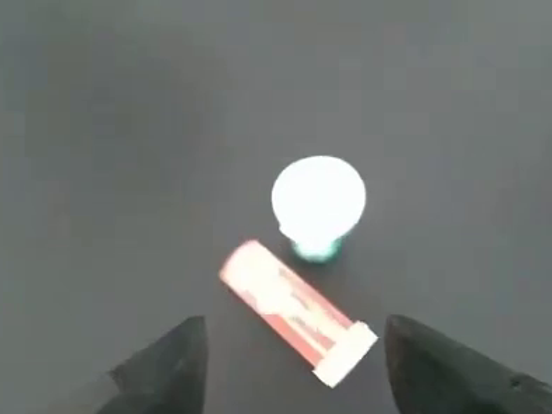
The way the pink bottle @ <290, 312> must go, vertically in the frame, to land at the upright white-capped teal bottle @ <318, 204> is up.
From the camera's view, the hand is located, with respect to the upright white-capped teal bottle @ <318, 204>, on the left.
